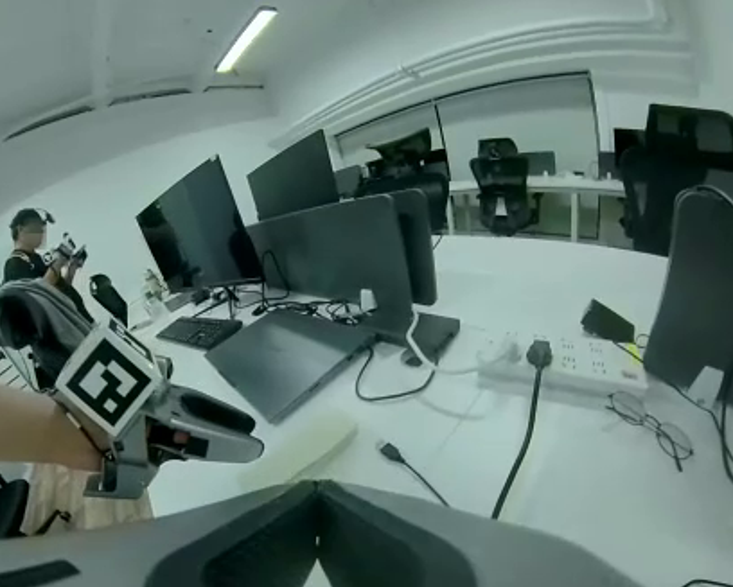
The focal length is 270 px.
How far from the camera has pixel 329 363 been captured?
0.457 m

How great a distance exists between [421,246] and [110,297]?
9.203 ft

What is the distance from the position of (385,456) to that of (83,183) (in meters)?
4.745

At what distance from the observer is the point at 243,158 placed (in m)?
4.215

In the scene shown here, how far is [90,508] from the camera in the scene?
85.2cm

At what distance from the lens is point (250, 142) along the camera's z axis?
430.7 cm

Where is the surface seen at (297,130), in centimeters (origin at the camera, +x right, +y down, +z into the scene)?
(-100.4, -267.3, 410.0)

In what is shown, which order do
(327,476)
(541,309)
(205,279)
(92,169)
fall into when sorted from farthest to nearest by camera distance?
(92,169) > (205,279) > (541,309) > (327,476)

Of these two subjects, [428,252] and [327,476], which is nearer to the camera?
[327,476]

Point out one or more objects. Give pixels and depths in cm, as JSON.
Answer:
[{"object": "case", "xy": [308, 444], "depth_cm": 32.3}]

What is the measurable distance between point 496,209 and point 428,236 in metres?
2.402

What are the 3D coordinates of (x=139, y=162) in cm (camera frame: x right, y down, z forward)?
(-314.6, -211.6, 304.0)

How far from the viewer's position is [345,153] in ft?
14.911

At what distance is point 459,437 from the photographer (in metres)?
0.303

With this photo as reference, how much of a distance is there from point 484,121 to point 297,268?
345.0 cm

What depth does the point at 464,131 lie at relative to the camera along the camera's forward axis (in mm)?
3280

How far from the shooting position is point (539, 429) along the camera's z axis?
28.7 centimetres

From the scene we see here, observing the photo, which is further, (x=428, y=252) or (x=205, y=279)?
(x=205, y=279)
